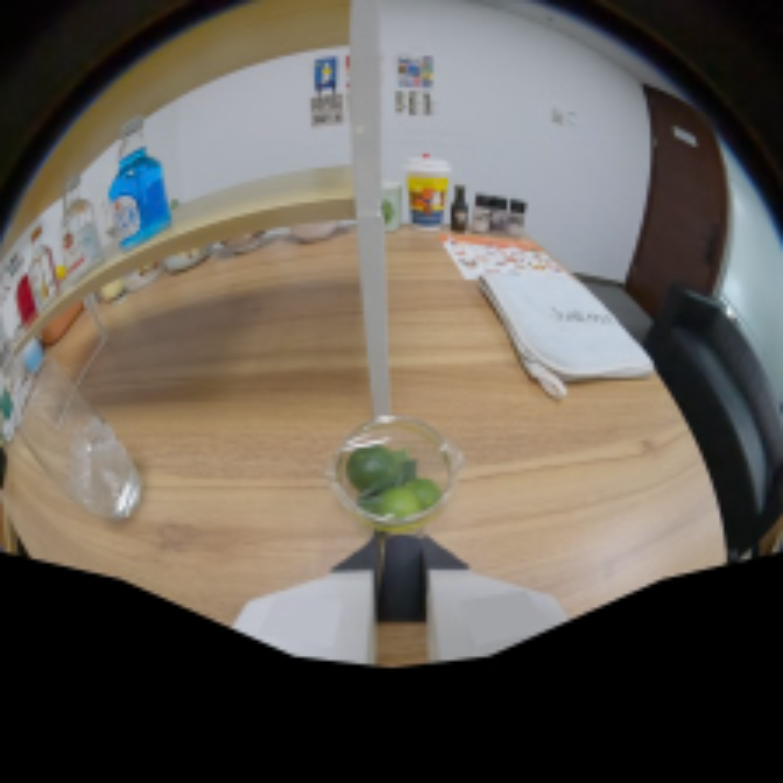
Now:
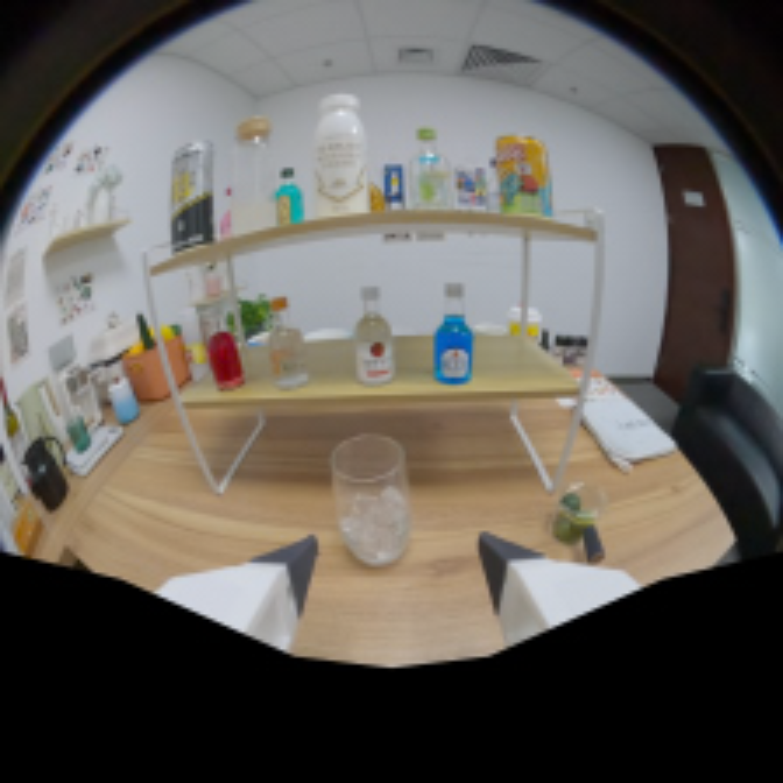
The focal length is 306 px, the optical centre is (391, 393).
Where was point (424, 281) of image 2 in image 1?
hidden
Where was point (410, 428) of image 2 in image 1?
[224, 316]
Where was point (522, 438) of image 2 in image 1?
[370, 322]
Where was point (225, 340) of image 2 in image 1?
out of view
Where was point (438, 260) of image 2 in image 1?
hidden
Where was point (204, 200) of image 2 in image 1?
out of view
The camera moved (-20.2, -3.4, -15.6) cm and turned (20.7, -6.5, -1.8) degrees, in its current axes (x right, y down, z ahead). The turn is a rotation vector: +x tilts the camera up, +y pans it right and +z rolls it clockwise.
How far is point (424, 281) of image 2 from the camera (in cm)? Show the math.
In image 1: hidden, so can't triangulate
Depth ≈ 197.9 cm
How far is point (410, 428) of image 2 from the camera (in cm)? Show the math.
In image 1: (224, 316)
Lens distortion: too large to triangulate
Depth ≈ 52.7 cm
